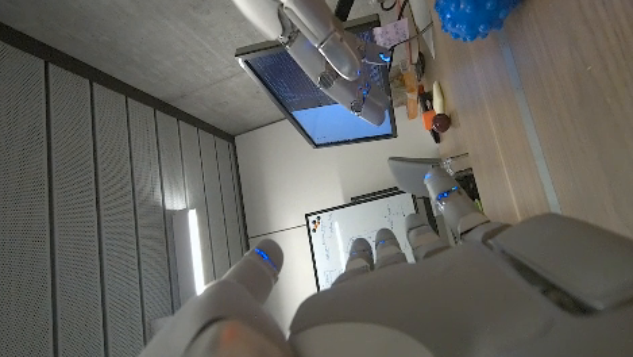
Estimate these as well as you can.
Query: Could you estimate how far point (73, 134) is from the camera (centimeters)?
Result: Estimated at 148.0 cm.
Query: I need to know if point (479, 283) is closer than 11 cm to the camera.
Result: yes
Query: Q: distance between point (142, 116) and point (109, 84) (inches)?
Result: 8.9 in or so.
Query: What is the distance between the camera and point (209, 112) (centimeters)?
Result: About 232.2 cm from the camera.
